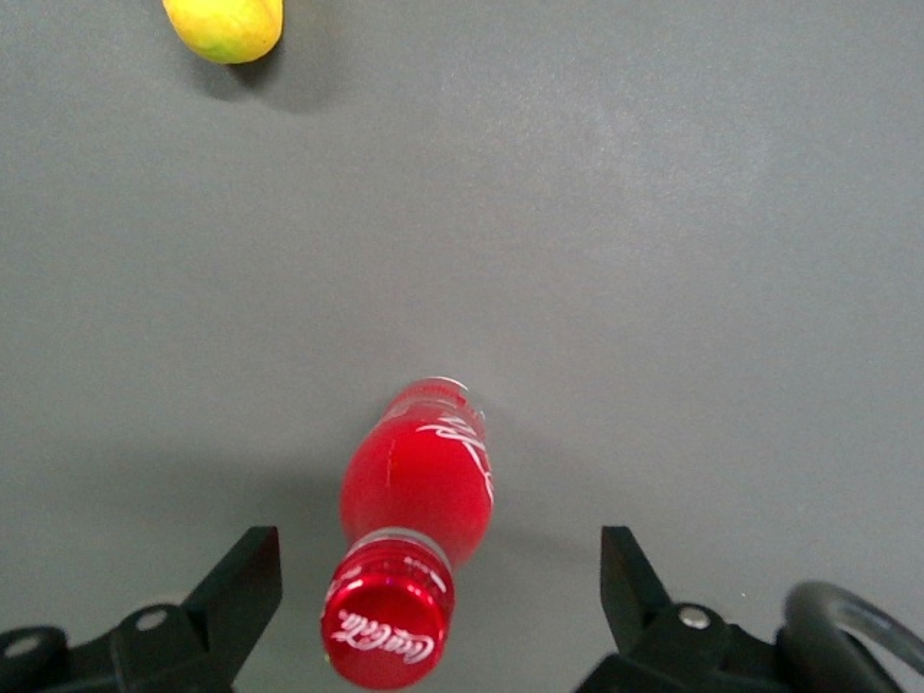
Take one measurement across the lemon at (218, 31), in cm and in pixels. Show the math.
Actual size ≈ 4.3 cm
Endpoints: (176, 31), (280, 31)
Apparent size = 280 − 176 = 104 px
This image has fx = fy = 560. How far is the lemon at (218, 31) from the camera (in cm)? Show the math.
Distance from the camera = focal length × actual size / apparent size = 560 × 4.3 / 104 = 23.2 cm
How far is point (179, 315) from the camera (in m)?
0.285
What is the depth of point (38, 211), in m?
0.278
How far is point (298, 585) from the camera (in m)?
0.301
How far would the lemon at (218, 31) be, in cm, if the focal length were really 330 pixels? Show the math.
Distance from the camera = focal length × actual size / apparent size = 330 × 4.3 / 104 = 13.6 cm
